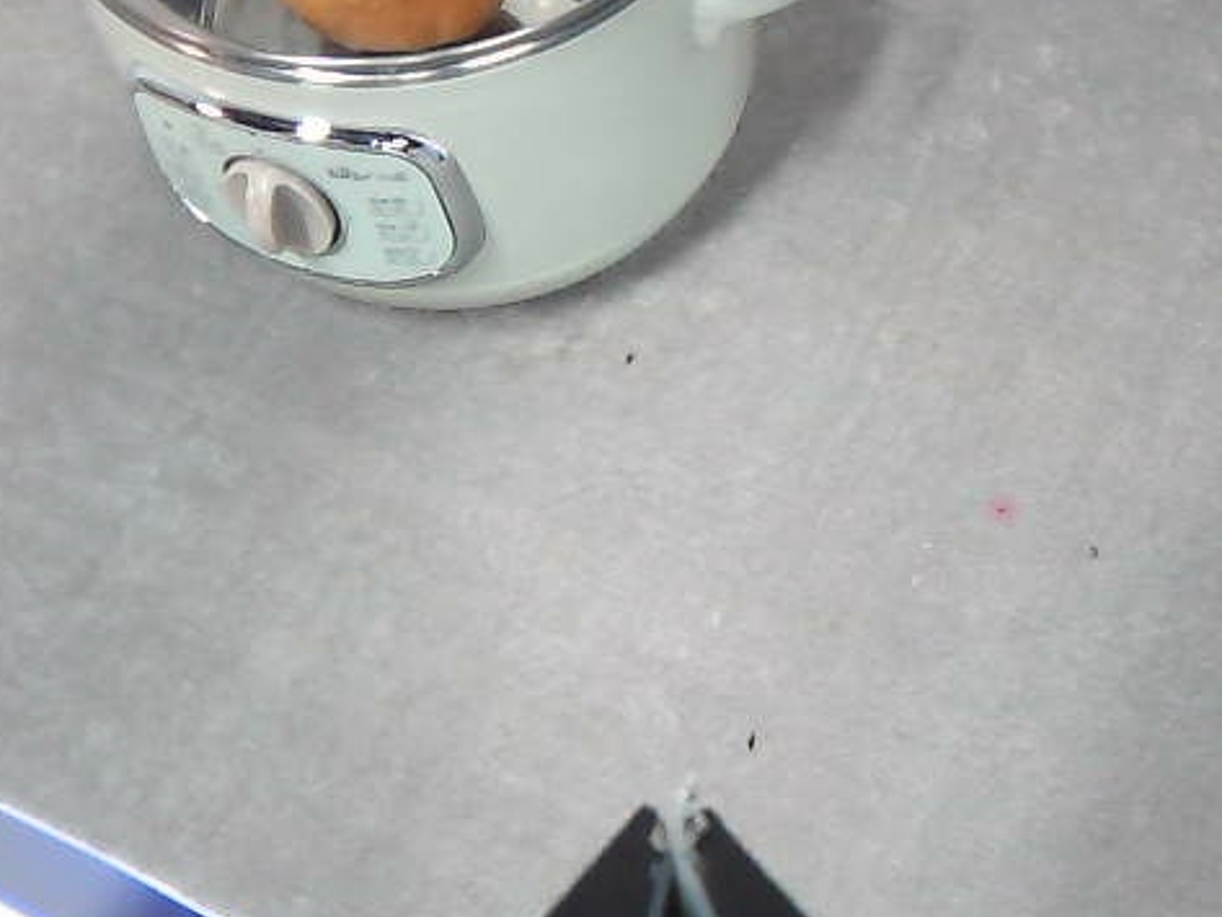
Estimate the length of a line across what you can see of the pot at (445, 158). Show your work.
Physical size ≈ 20.8 cm
Edges: (151, 151), (724, 151)
Size in pixels = 724 - 151 = 573 px
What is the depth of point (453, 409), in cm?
46.6
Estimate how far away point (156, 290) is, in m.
0.487
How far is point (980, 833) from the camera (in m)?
0.404
